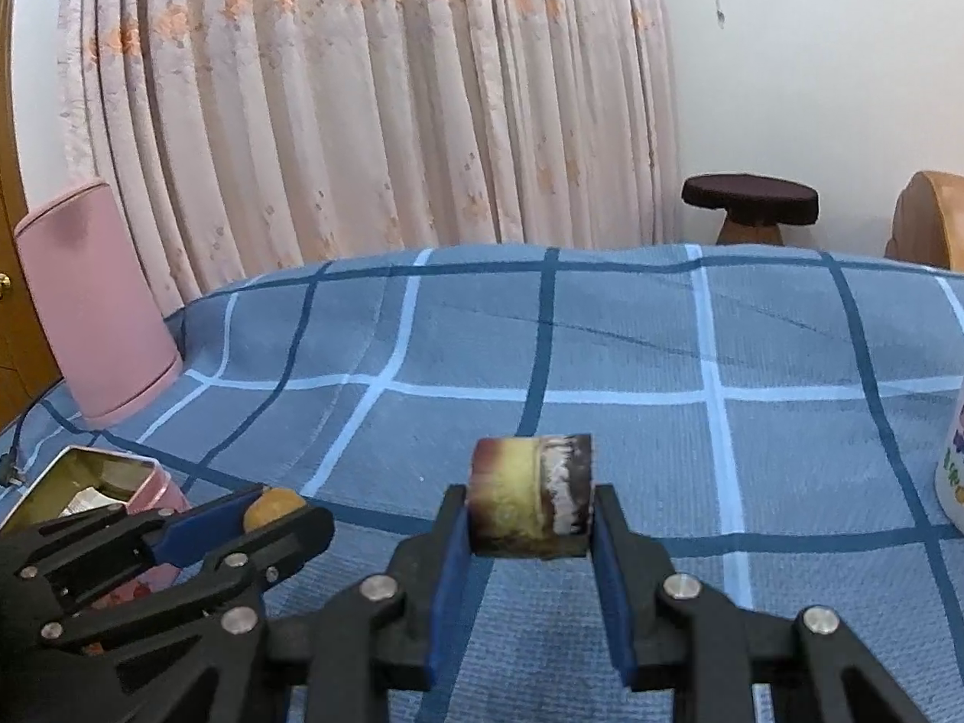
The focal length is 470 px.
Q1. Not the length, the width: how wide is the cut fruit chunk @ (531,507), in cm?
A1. 2.9 cm.

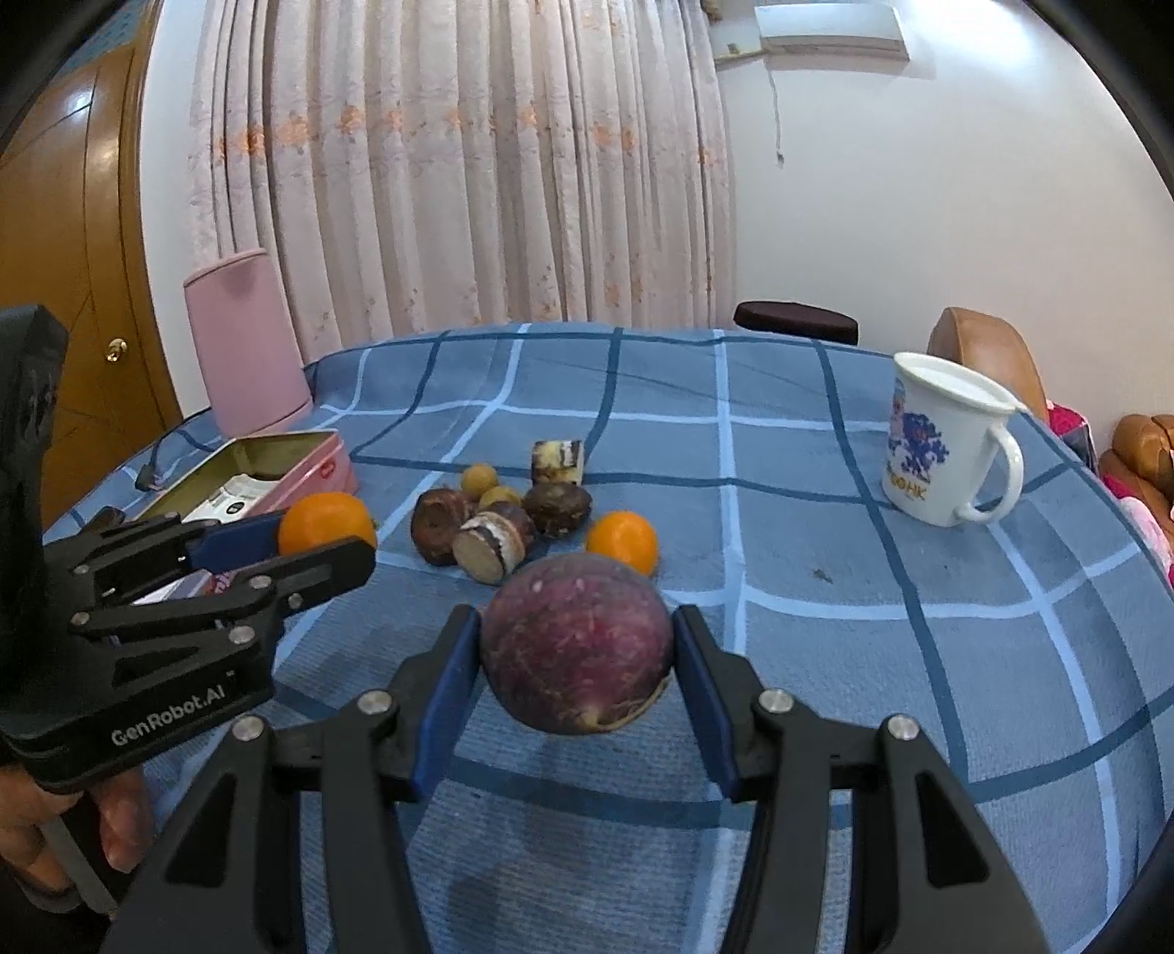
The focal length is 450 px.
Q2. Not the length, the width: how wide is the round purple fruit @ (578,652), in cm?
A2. 4.7 cm.

